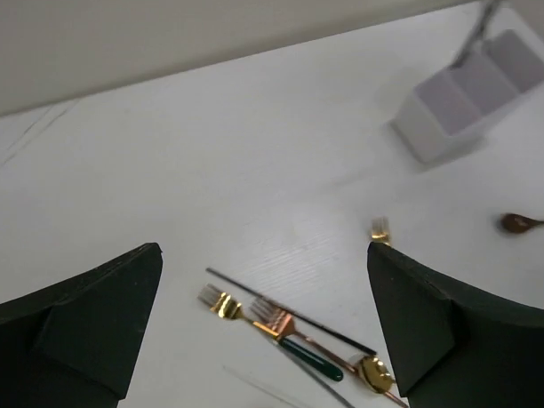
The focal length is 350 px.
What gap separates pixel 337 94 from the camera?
0.568 m

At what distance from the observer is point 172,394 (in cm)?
37.1

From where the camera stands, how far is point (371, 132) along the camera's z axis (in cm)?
54.6

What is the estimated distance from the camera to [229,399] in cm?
37.5

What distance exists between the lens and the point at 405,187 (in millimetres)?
512

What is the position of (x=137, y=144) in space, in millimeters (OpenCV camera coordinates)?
(-189, -83, 490)

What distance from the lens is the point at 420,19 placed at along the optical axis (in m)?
0.672

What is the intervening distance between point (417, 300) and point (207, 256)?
0.363 meters

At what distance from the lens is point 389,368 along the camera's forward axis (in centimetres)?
40.6

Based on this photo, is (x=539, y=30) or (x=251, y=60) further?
(x=539, y=30)

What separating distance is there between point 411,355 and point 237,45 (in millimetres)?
560

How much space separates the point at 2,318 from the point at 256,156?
0.444 meters

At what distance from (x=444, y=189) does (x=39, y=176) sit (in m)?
0.565

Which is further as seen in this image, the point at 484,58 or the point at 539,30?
the point at 539,30

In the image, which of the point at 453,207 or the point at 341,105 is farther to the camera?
the point at 341,105

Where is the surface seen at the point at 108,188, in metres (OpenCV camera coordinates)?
(-0.215, -0.021, 0.459)

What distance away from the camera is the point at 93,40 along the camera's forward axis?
0.446 m

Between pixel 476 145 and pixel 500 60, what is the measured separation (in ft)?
0.421

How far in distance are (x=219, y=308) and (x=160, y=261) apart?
0.274 meters

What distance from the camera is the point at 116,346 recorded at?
0.108m

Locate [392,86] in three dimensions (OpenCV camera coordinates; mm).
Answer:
(204, -199, 590)

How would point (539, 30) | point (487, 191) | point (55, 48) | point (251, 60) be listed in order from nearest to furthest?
point (55, 48) → point (487, 191) → point (251, 60) → point (539, 30)

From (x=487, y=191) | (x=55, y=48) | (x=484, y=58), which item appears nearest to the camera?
(x=55, y=48)
